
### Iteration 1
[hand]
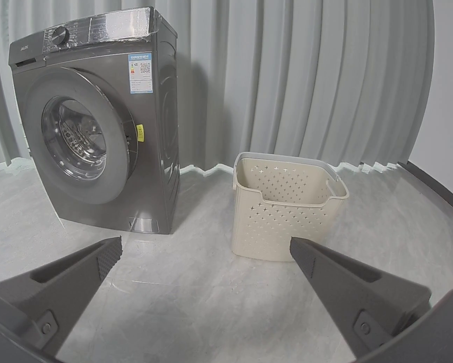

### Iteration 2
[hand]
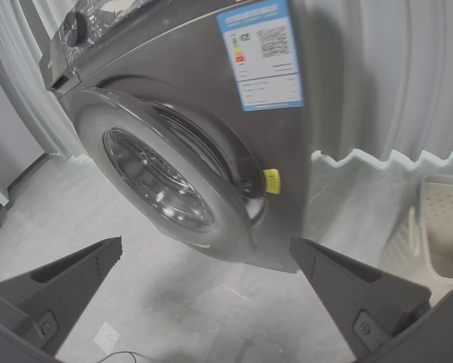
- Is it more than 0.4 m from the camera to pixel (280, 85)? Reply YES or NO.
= NO.
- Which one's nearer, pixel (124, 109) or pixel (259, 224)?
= pixel (124, 109)
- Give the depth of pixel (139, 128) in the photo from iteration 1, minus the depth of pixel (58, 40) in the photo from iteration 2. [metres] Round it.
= 0.29
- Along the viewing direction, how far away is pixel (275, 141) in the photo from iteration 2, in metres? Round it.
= 0.23
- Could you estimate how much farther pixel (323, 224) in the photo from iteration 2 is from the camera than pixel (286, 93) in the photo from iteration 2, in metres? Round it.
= 0.52
